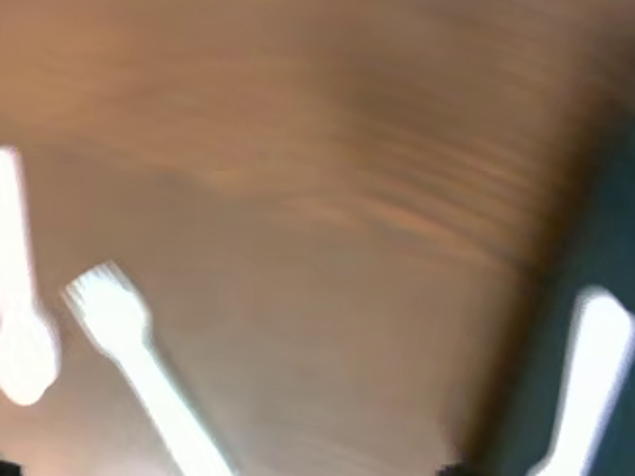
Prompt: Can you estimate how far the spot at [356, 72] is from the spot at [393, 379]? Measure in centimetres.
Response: Approximately 19.4 centimetres

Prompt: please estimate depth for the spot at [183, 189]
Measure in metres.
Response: Approximately 0.402 metres

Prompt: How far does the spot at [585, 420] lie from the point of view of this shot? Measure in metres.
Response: Approximately 0.387 metres

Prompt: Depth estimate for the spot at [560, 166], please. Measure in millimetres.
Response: Approximately 414 millimetres

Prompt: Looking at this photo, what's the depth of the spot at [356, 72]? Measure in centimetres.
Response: Approximately 41.7 centimetres

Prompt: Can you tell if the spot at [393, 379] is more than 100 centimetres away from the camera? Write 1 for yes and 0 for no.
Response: 0

